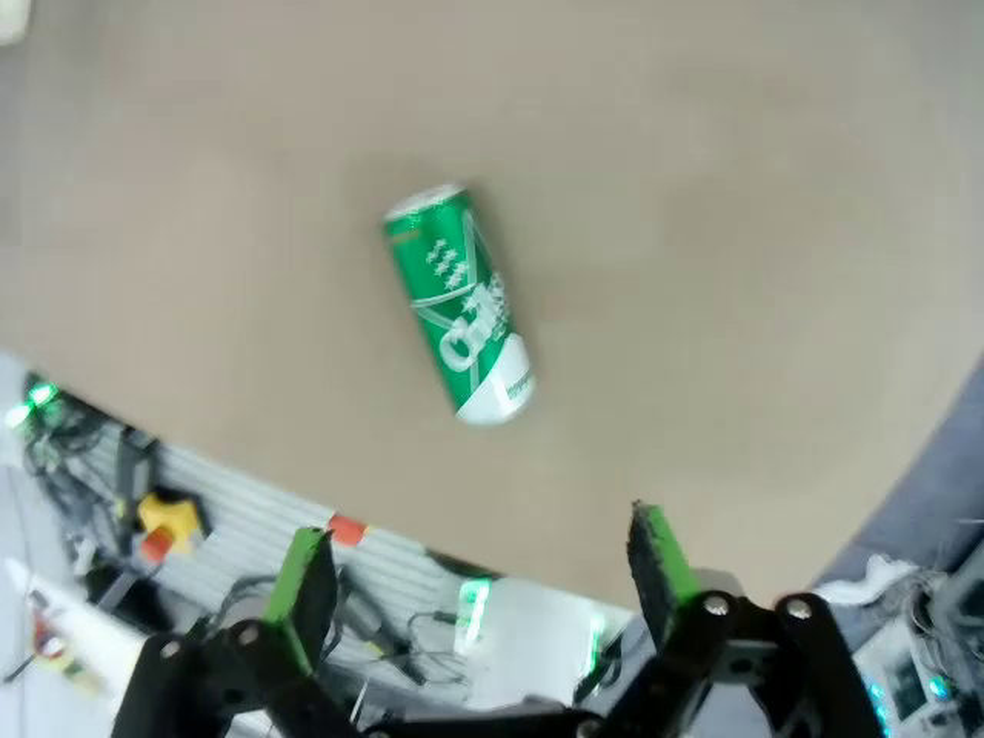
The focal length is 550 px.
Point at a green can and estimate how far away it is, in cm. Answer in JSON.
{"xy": [458, 326], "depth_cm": 29.2}
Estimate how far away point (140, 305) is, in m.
0.378
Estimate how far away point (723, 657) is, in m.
0.087
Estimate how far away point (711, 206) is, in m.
0.282
